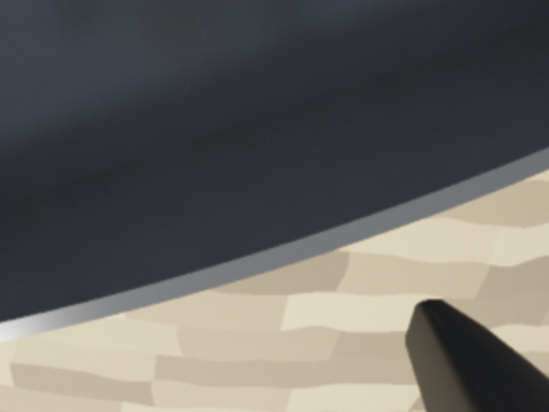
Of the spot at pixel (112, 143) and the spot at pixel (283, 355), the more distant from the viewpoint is the spot at pixel (283, 355).
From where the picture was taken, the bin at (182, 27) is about 18.5 cm away.
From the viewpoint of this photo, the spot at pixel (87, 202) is 19.3 cm away.
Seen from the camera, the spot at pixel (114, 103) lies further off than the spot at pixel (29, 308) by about 4.6 cm.
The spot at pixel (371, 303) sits 26.8 cm from the camera.
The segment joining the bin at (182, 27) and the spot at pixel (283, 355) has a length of 16.8 cm.
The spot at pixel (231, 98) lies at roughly 20.1 cm from the camera.
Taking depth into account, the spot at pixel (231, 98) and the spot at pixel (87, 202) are 6.3 cm apart.
